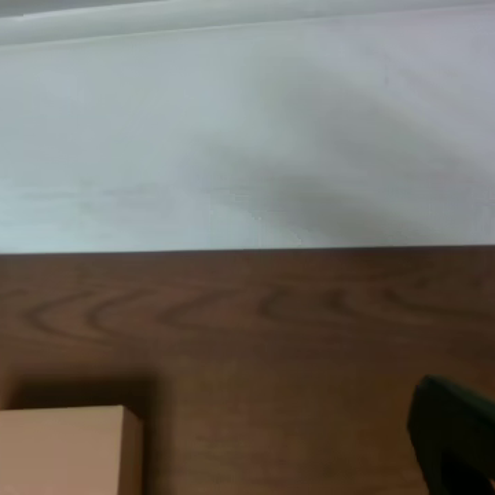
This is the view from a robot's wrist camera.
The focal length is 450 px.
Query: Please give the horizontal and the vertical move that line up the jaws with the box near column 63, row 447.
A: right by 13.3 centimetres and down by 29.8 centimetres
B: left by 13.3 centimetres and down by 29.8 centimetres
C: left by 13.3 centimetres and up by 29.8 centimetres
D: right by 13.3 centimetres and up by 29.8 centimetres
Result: B
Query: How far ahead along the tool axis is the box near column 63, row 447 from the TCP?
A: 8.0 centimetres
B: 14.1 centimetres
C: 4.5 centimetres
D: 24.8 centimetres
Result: D
